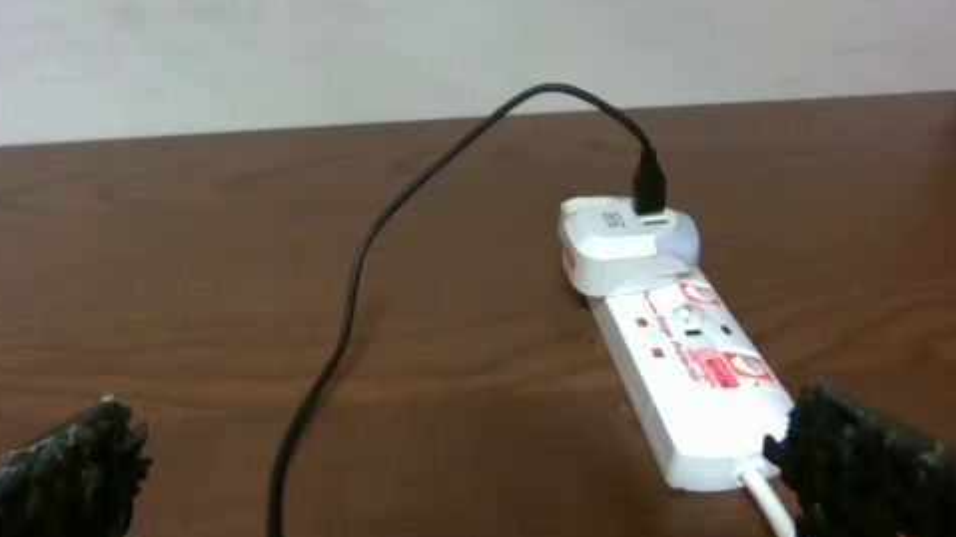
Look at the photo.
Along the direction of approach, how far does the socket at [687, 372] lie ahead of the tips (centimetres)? 17.1
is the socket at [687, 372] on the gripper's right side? yep
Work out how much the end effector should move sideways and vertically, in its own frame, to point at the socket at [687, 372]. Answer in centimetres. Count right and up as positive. [11.2, -11.6]
